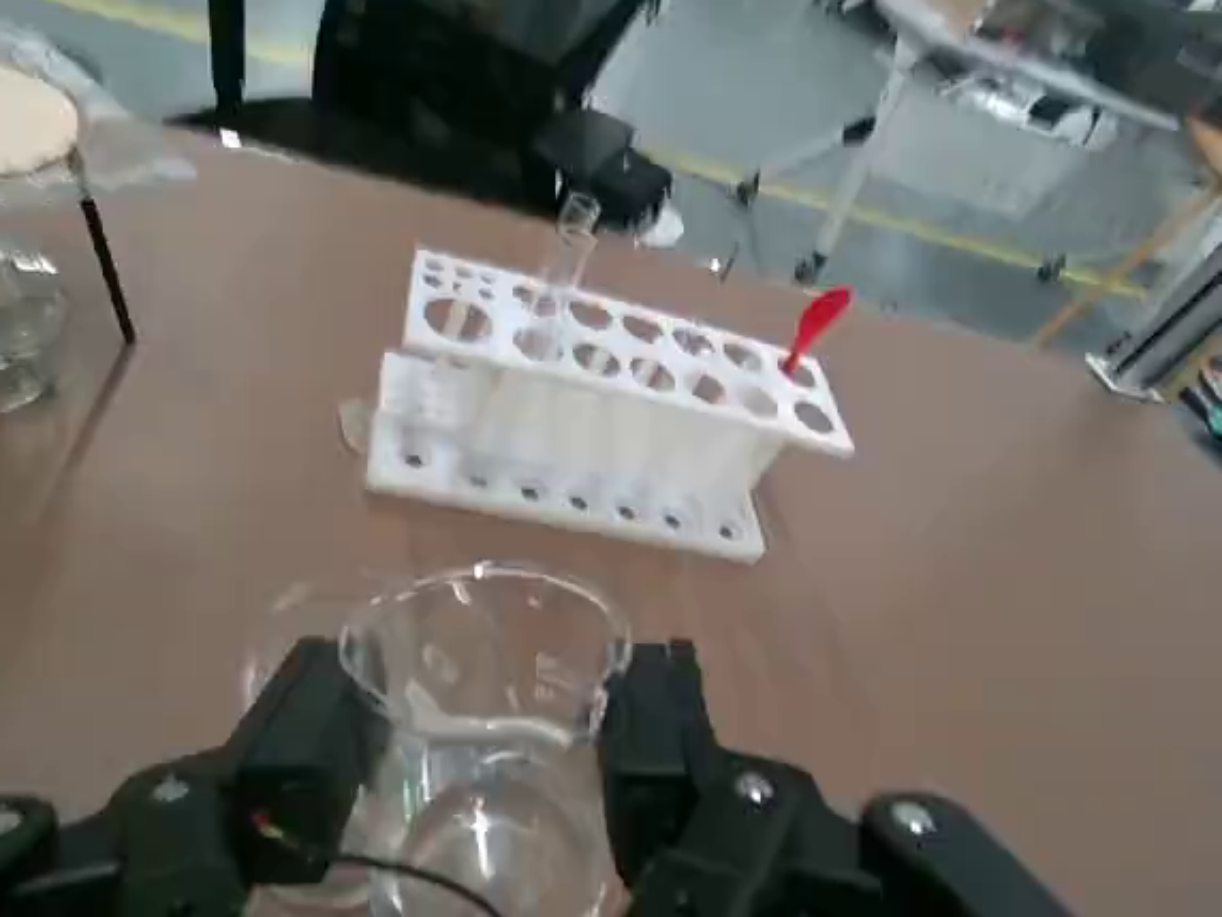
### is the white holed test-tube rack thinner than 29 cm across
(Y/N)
Y

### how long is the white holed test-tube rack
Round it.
22 cm

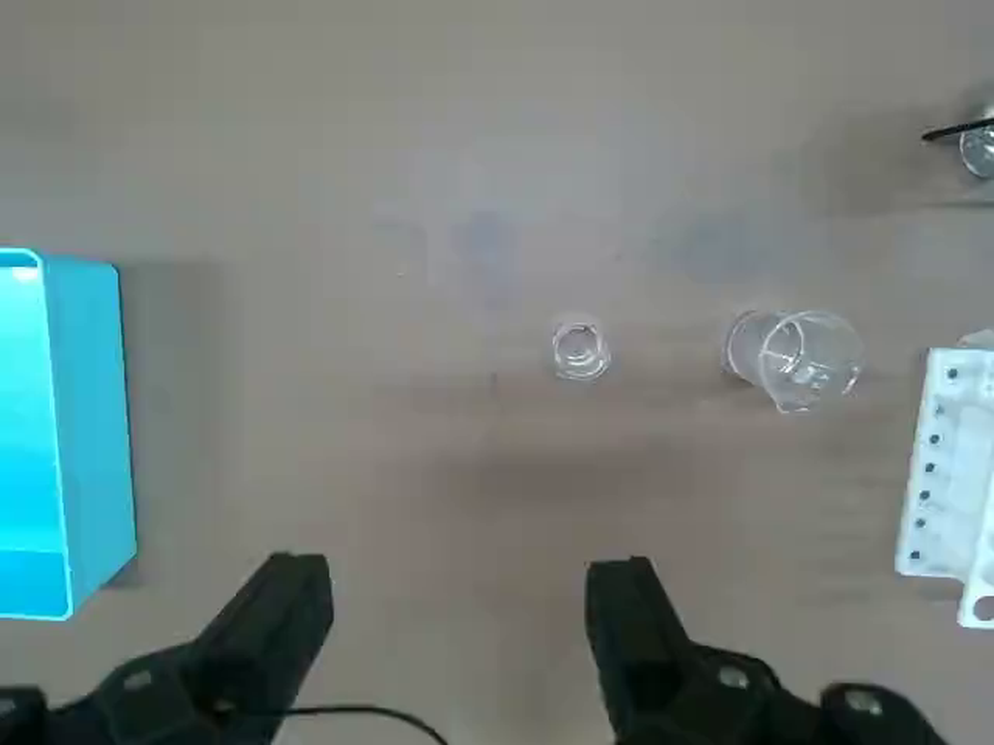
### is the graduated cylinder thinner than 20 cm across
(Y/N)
Y

